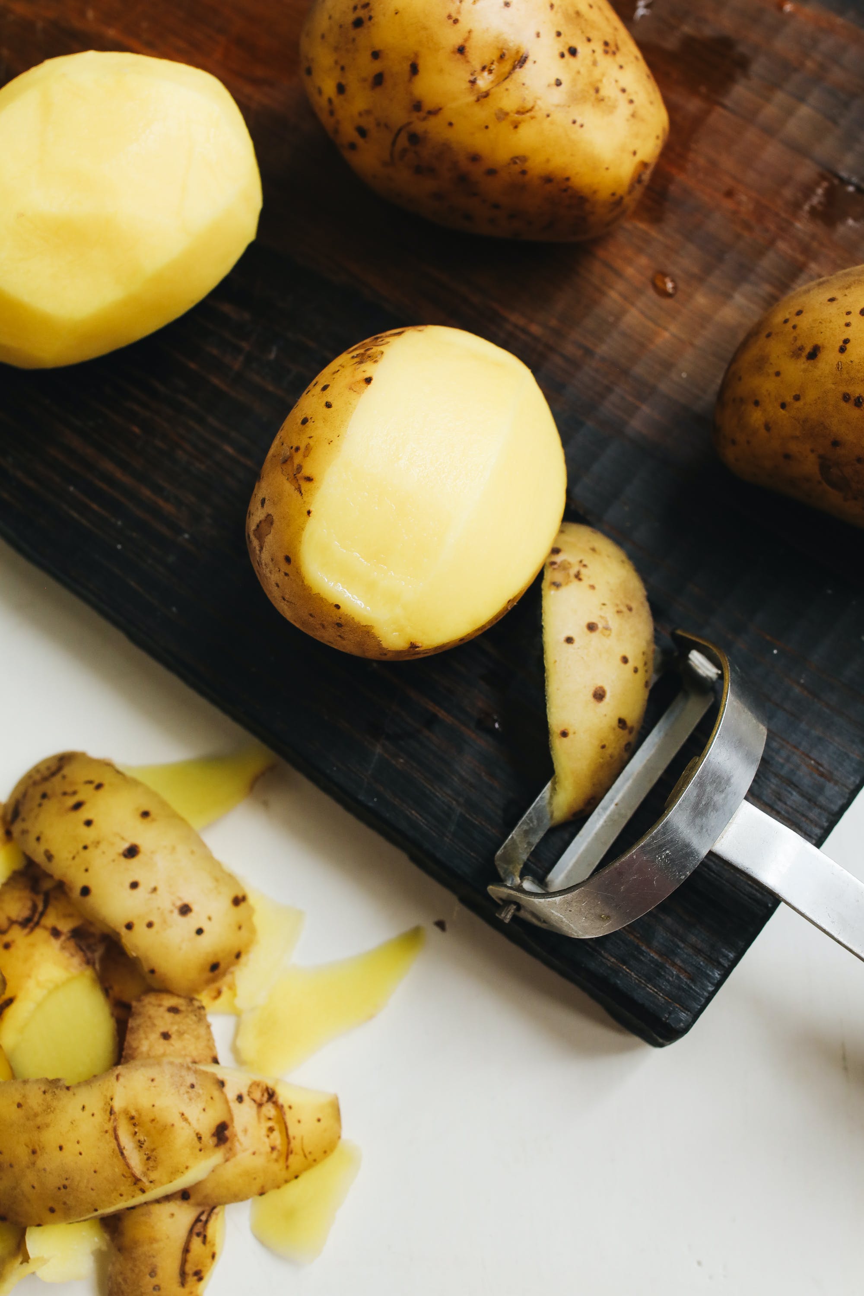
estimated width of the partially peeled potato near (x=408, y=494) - 6.5 centimetres.
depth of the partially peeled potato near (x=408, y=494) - 26.2 centimetres.
